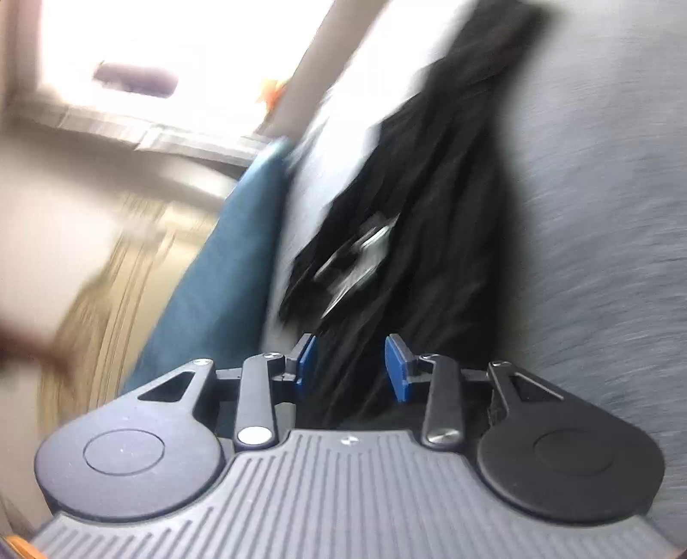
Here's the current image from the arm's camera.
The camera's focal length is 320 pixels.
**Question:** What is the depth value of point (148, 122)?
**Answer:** roughly 136.6 centimeters

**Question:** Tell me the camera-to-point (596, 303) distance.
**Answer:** roughly 11.5 centimeters

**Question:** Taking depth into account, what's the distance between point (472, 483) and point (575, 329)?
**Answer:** roughly 11.3 centimeters

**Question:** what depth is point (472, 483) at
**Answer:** roughly 4.7 centimeters

